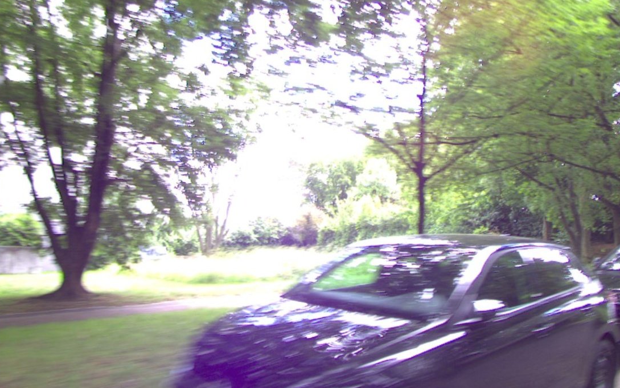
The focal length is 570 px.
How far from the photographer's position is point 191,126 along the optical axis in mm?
12734

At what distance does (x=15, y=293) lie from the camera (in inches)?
519

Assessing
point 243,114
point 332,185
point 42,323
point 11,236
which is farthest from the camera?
point 332,185

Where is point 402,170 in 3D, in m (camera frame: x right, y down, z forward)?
(2.26, -0.54, 14.06)

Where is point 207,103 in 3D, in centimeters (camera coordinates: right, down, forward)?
(-287, -241, 1575)

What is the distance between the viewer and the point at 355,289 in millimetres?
4526

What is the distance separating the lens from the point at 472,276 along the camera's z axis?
11.3 feet

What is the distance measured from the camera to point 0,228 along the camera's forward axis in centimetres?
2555

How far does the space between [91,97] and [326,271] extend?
9.55 meters

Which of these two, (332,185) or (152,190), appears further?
(332,185)

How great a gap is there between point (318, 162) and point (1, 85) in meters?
60.7

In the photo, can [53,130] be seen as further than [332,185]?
No

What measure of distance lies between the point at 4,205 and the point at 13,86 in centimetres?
1565

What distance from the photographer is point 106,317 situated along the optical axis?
9.38 meters

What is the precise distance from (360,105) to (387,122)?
1.94 metres

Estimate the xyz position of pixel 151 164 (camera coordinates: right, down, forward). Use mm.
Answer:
(-4010, -714, 14063)

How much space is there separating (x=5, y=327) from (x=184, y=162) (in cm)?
650

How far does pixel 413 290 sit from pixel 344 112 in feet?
25.1

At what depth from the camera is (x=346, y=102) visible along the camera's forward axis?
35.2 ft

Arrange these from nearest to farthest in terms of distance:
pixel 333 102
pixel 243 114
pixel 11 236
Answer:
pixel 333 102, pixel 243 114, pixel 11 236

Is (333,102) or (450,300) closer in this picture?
(450,300)

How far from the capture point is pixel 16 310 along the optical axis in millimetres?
10841

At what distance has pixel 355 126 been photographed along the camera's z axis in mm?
12877
